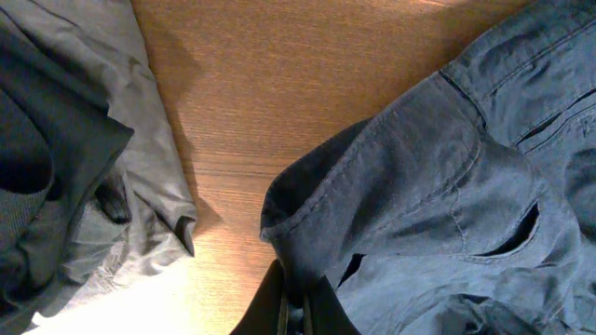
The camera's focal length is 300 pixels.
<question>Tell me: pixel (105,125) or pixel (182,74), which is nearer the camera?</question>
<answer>pixel (105,125)</answer>
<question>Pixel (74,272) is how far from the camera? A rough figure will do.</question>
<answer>24cm</answer>
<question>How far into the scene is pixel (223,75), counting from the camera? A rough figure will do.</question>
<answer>25cm</answer>
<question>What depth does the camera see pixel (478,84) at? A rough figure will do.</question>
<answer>25cm</answer>
